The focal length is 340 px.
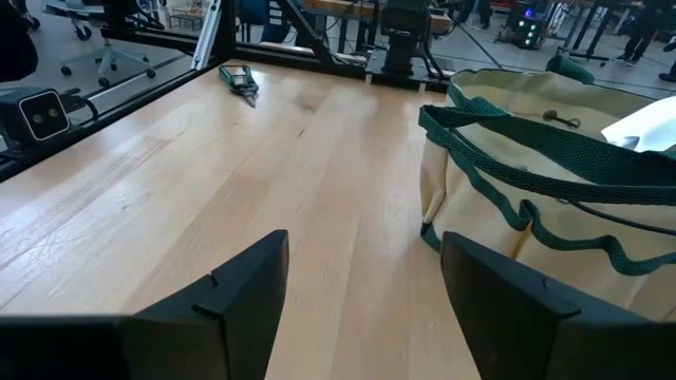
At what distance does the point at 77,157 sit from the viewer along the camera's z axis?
13.84 inches

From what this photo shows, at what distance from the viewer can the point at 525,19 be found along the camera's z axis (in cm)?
452.7

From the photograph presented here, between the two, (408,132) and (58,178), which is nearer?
(58,178)

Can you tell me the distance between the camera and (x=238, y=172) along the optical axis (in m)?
0.36

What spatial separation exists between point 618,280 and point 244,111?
1.481 feet

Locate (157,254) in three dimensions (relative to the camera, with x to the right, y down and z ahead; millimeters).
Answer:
(-134, 50, 256)

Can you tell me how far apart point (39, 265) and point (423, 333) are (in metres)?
0.27

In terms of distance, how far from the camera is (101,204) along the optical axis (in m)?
0.30

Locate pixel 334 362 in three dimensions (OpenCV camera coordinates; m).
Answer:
(-0.001, 0.105, 0.205)

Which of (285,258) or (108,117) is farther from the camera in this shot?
(108,117)

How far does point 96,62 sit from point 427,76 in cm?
314.0

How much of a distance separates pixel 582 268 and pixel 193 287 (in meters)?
0.20

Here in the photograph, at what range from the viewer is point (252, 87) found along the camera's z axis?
0.56m

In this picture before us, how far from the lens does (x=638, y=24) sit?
4.21 meters

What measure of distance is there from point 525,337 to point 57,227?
1.073 feet

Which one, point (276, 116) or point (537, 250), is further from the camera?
point (276, 116)

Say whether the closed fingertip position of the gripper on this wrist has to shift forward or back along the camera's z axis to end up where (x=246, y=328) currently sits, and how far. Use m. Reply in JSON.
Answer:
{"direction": "back", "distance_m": 0.040}

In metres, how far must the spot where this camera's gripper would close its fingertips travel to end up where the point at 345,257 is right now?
0.17

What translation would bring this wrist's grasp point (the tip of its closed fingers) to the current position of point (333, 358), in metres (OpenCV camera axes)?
(-0.012, 0.085, 0.097)

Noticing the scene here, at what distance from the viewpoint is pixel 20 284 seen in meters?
0.22

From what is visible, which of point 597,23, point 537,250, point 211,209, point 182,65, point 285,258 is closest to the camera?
point 285,258

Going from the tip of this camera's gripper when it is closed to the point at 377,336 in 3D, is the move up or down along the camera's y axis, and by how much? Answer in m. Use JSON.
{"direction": "down", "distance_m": 0.078}

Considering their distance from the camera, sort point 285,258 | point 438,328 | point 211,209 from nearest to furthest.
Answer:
point 285,258, point 438,328, point 211,209

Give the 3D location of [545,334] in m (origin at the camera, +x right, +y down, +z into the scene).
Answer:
(0.038, 0.026, 0.061)

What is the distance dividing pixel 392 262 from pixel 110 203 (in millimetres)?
250

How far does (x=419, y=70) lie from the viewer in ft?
2.26

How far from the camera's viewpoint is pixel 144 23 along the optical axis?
72.6 cm
